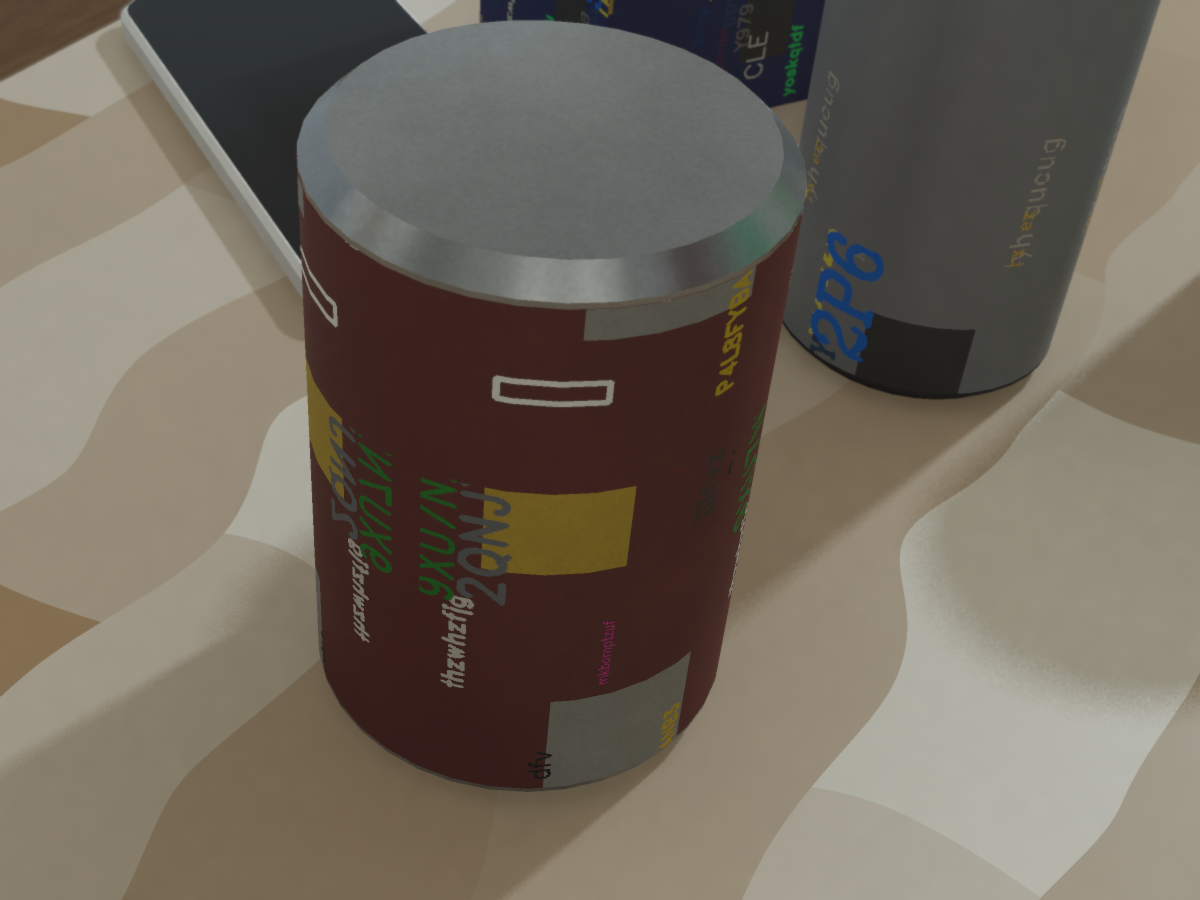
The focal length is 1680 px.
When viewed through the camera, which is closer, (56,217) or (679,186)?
(679,186)

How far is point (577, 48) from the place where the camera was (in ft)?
0.85

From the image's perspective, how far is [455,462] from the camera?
237 mm

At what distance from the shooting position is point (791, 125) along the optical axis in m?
0.47

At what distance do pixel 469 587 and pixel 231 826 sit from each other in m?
0.06

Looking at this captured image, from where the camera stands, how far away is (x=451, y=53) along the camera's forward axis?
256 millimetres

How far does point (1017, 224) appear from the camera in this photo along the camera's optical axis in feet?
1.13

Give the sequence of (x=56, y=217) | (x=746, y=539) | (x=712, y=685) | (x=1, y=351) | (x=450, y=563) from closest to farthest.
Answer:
(x=450, y=563) < (x=712, y=685) < (x=746, y=539) < (x=1, y=351) < (x=56, y=217)

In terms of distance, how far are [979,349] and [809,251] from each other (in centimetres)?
4.3

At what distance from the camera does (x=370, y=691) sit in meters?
0.28

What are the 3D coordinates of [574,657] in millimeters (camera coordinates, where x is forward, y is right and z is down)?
(263, -4, 32)

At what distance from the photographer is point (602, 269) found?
218mm

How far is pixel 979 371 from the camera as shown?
0.37m

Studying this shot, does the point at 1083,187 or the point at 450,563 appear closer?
the point at 450,563

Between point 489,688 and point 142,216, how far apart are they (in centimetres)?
19.5

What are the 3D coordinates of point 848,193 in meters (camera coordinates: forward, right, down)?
(0.353, 0.052, -0.054)

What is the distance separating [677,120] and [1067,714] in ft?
0.46
